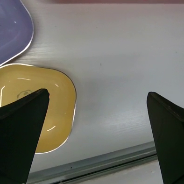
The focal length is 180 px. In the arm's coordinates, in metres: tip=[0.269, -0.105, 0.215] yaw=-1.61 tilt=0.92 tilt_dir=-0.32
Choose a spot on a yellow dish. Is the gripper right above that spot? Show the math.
Yellow dish: pixel (60, 104)
Spot straight below the gripper: (65, 81)
Error right in the image ≈ -0.007 m
Error up in the image ≈ -0.044 m
Image right, in the arm's axes = (cos(yaw), sin(yaw)) = (cos(-1.61), sin(-1.61)) = (-0.039, -0.999)
Image up, in the arm's axes = (-sin(yaw), cos(yaw)) = (0.999, -0.039)
Move = error right * image right + error up * image up = -0.007 * (-0.039, -0.999) + (-0.044) * (0.999, -0.039) = (-0.044, 0.009) m
Goal = tip + move = (0.269, -0.105) + (-0.044, 0.009) = (0.225, -0.096) m
Length of the move = sqrt((-0.044)^2 + 0.009^2) = 0.045 m
Lined up (within 0.02 m)? 0.045 >= 0.02, so no
